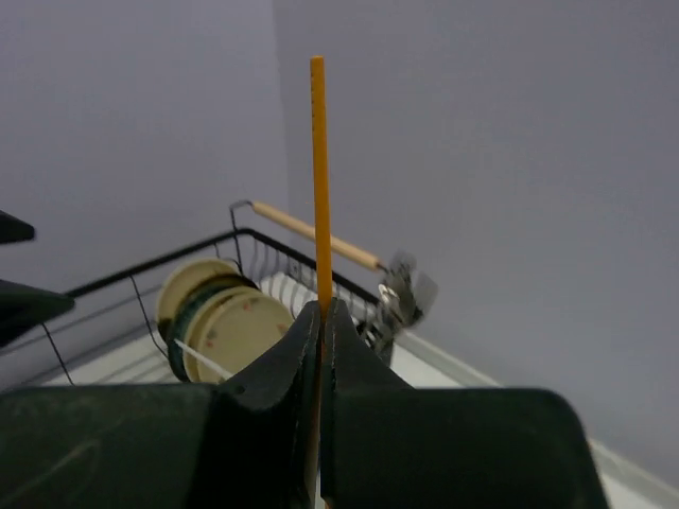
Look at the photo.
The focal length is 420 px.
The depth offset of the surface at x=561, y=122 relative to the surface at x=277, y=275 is -43.7cm.
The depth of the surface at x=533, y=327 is 53.9cm.
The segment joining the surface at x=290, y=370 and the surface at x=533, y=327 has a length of 52.5cm.
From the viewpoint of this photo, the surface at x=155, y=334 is 68.9cm away.
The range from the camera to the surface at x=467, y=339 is 62.8cm.
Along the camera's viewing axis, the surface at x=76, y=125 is 54.2cm out.
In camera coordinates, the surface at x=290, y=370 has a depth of 8.6cm.
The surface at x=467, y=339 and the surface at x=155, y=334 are 50.0cm apart.
